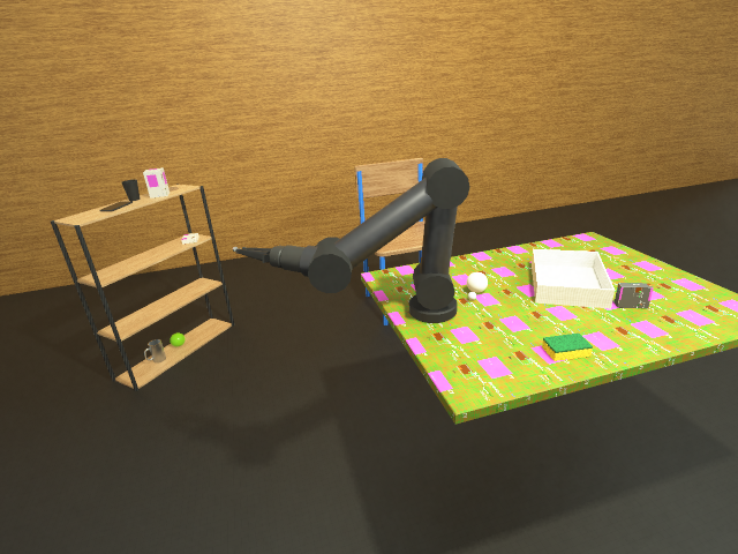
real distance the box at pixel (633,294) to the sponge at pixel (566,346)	0.3 m
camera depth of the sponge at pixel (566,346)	1.1 m
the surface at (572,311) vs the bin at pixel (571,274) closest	the surface at (572,311)
